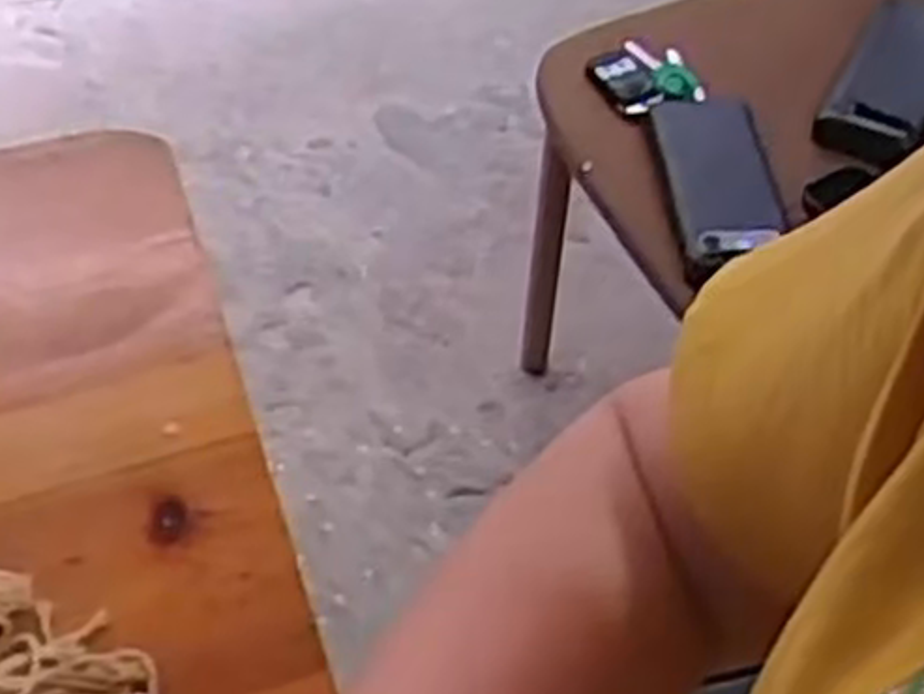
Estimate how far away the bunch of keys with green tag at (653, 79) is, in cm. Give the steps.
Edge pixels: (589, 79), (701, 80)
True span ≈ 8.3 cm
Span in the image = √((701 - 589)² + (80 - 79)²) = 112 px
Focal length ≈ 1380 px
Depth = focal length · true span / span in the image = 1380 · 8.3 / 112 = 102.3 cm
